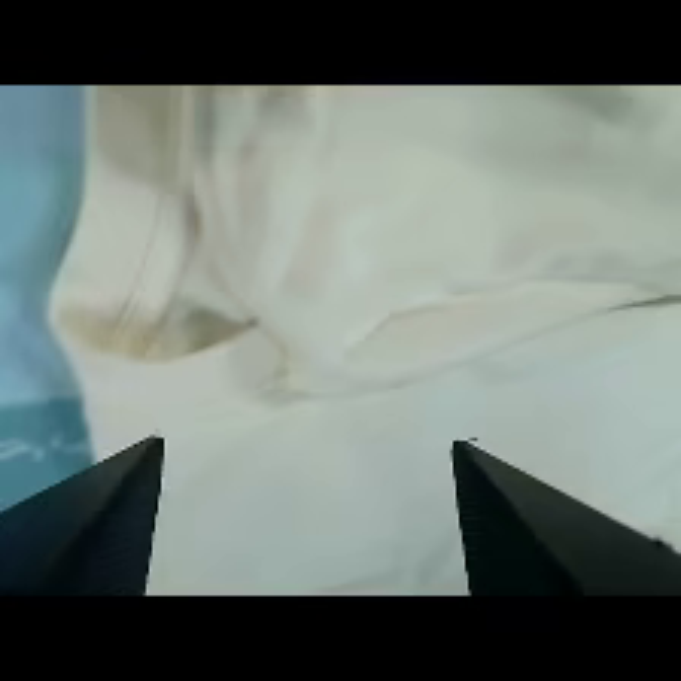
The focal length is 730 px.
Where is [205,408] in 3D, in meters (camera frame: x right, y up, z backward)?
(-0.037, -0.019, -0.241)

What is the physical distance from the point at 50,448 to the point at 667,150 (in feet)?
0.771

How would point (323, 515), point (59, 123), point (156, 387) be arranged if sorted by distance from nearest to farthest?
point (59, 123)
point (156, 387)
point (323, 515)

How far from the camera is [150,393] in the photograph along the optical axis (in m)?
0.228

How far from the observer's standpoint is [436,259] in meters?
0.246

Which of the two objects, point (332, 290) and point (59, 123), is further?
point (332, 290)

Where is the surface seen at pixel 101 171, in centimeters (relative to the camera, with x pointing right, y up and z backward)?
(-5.5, 4.6, -18.6)

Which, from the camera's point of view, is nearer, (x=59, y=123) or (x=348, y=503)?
(x=59, y=123)

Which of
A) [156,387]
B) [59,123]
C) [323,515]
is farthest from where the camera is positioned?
[323,515]

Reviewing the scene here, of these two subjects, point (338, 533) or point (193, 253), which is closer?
point (193, 253)

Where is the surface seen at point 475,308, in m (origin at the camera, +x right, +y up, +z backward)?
(0.058, 0.016, -0.266)

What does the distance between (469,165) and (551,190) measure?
3.8cm

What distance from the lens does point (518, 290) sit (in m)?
0.269

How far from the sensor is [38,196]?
18.2 centimetres

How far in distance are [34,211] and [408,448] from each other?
0.170m

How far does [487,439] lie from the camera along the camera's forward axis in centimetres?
30.9

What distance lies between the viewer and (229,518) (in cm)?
27.4

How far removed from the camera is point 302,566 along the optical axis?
0.305 meters

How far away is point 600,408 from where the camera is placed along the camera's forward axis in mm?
330

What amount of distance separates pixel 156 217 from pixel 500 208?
4.55 inches

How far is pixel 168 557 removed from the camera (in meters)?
0.272

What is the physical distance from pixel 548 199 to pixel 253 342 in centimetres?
11.3

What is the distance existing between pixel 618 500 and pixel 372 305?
21.2 cm
